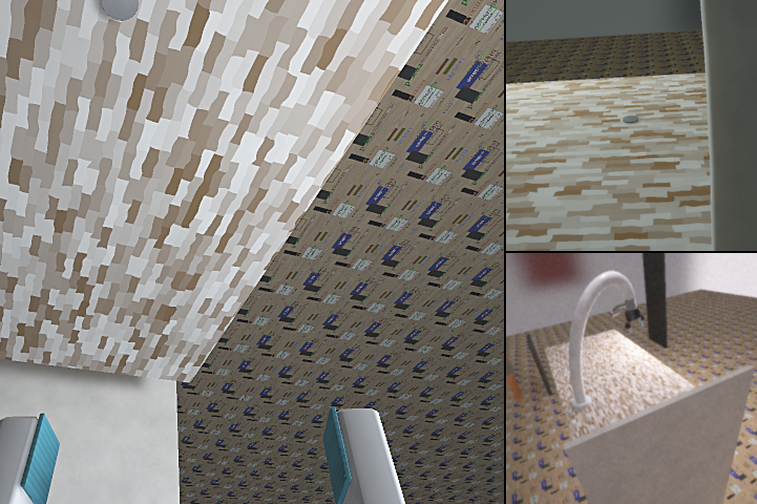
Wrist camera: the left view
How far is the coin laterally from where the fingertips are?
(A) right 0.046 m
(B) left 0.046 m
B
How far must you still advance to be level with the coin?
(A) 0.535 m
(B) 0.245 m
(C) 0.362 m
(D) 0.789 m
B
